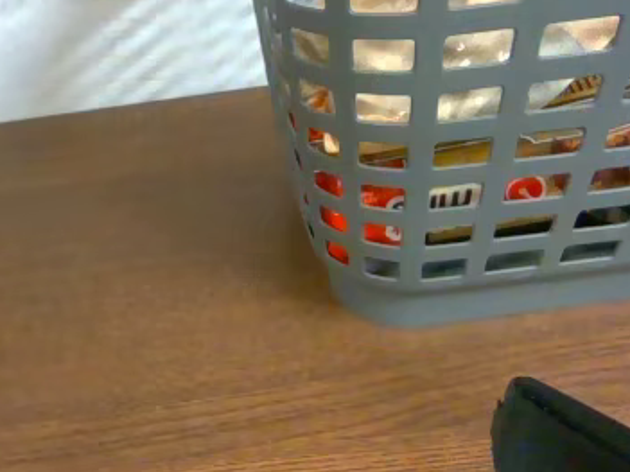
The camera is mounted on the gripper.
Depth reading at pixel (528, 146), in cm? Roughly is fine. Answer in JSON. Answer: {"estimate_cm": 26}
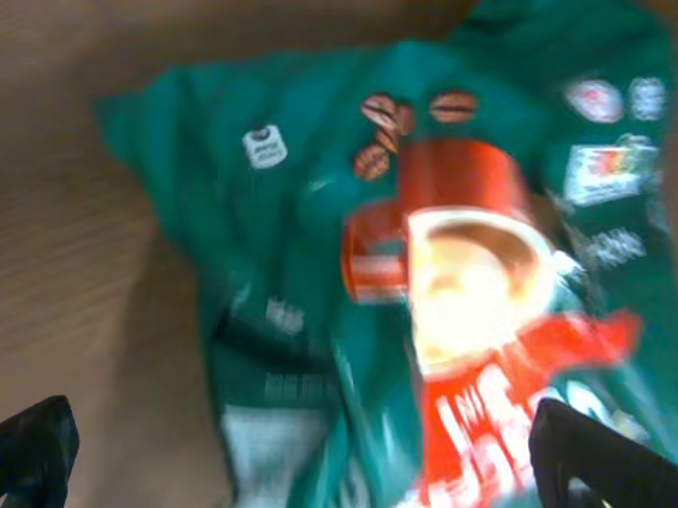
Depth reading at pixel (37, 83), in cm? Roughly is fine. Answer in JSON. Answer: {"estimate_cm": 18}
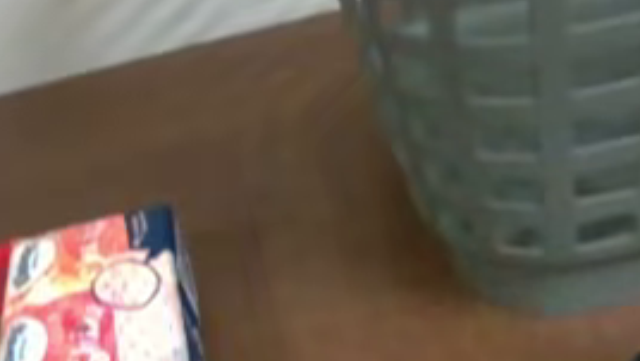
Depth reading at pixel (134, 323), in cm? Roughly is fine. Answer in JSON. Answer: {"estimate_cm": 29}
